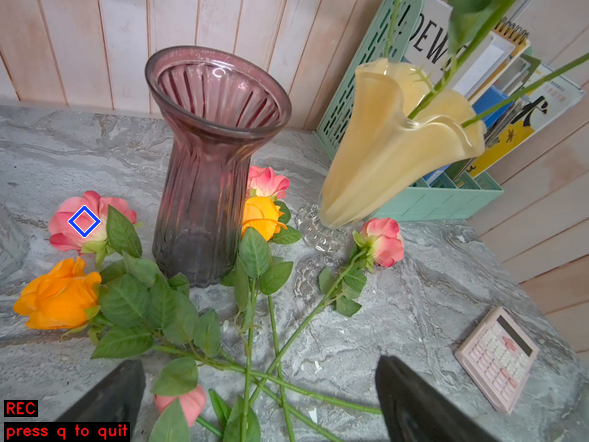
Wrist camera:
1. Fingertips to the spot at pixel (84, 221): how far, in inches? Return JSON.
{"result_in": 10.1}
